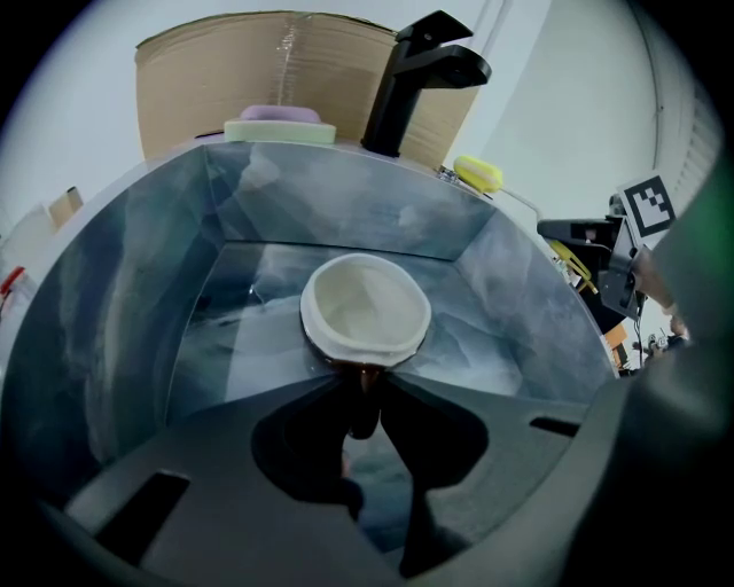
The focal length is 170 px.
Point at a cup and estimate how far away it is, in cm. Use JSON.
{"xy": [365, 304], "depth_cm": 16.1}
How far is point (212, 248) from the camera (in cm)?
17.0
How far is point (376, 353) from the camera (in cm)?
10.3
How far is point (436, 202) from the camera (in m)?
0.21
